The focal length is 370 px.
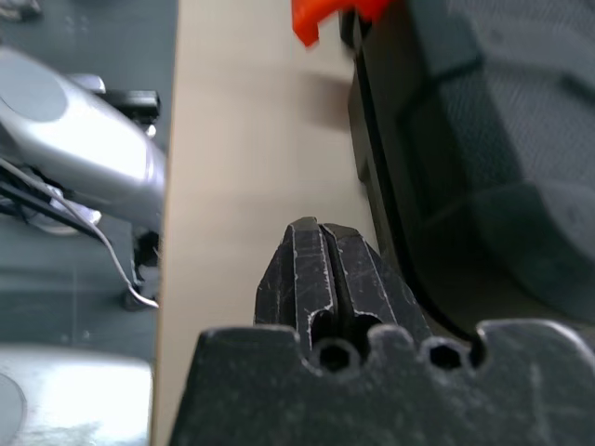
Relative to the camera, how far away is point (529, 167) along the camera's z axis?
90 millimetres

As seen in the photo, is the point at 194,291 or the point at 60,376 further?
the point at 60,376

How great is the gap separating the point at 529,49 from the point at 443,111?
0.094ft

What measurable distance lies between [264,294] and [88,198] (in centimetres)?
36.2

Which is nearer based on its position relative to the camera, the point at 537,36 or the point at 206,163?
the point at 537,36

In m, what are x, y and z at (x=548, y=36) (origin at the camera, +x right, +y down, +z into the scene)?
(0.072, -0.052, 0.106)

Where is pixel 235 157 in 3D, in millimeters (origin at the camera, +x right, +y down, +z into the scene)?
(-23, -25, 147)

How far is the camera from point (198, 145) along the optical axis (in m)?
0.15

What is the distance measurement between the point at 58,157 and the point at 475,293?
341mm

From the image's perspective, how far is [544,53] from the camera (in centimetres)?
10.3

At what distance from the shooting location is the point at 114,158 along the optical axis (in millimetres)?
358

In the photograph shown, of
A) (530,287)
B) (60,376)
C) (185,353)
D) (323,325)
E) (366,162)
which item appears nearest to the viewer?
(323,325)

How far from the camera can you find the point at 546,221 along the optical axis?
0.286 feet

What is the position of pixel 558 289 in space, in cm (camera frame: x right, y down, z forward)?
(6.4, 1.7, 9.1)

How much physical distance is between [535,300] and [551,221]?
0.02 meters

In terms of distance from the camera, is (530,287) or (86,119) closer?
(530,287)

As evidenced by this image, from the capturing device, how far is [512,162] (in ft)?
0.30

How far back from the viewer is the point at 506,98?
9.8 cm

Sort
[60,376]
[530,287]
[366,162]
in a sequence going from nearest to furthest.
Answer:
[530,287]
[366,162]
[60,376]

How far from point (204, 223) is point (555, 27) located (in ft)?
0.41

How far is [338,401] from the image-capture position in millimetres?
45

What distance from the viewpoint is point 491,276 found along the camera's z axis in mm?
97
